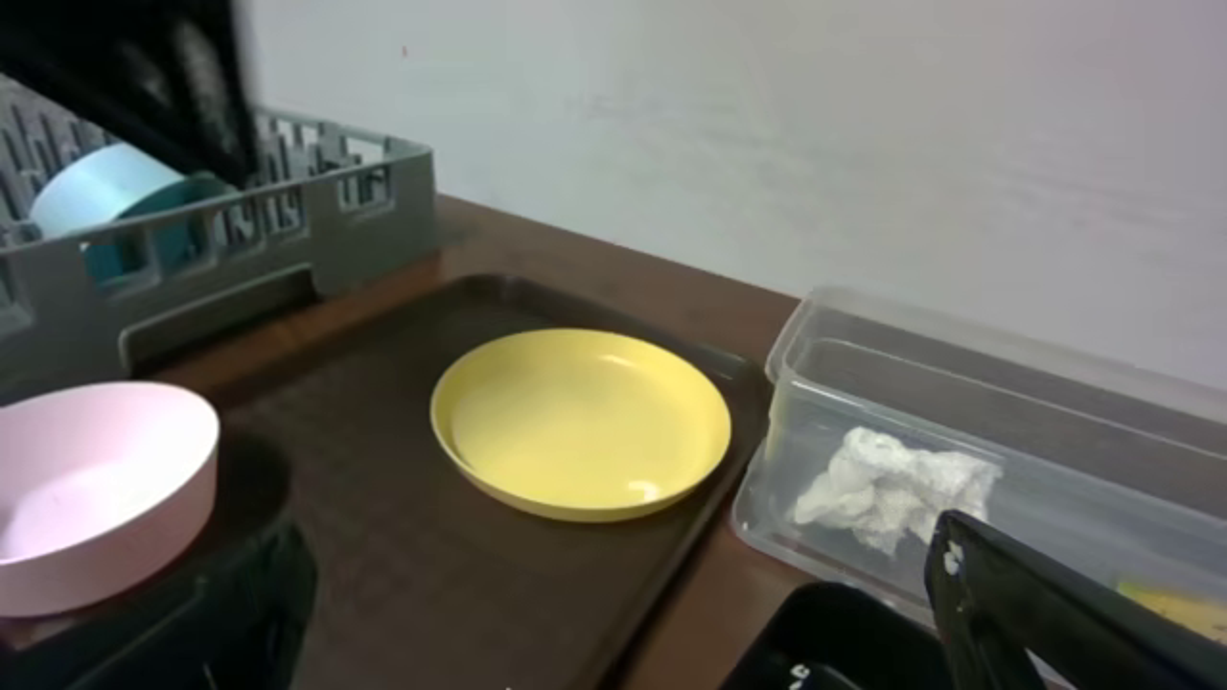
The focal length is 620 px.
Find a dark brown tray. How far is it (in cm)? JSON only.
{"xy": [487, 597], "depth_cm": 28.5}
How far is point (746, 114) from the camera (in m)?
0.57
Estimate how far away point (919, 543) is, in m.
0.29
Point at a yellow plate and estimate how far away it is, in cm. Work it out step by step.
Position in the image: (581, 422)
Edges: (434, 425), (729, 425)
Span in pixels = 729 - 434 = 295 px
Actual span ~ 18.1 cm
Distance from the camera = focal length * actual span / span in pixels = 620 * 18.1 / 295 = 38.0 cm
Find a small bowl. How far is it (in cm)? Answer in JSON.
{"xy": [108, 457], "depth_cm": 31.8}
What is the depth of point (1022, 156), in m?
0.47
